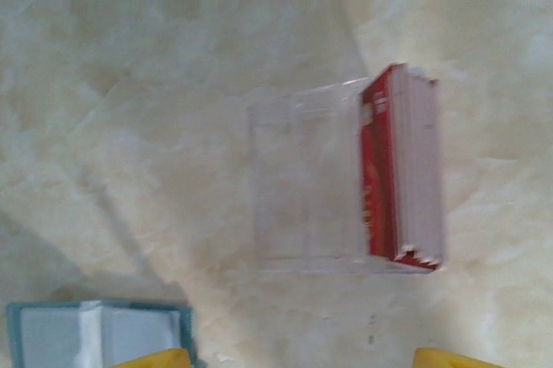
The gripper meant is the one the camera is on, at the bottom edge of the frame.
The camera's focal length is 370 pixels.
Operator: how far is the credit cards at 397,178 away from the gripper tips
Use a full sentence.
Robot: The separation between the fingertips and the credit cards at 397,178 measures 10.3 centimetres.
